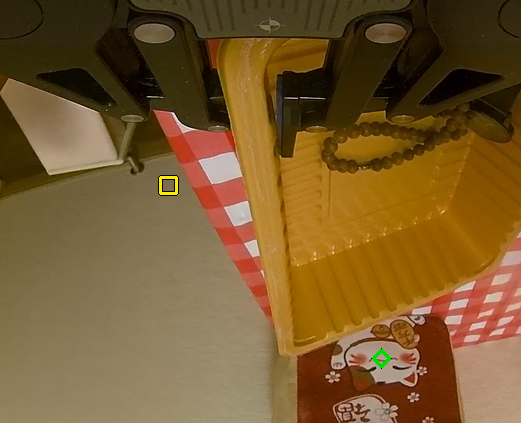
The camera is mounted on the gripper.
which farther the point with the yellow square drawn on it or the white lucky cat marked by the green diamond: point with the yellow square drawn on it
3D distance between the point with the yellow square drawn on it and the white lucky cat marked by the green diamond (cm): 82.7
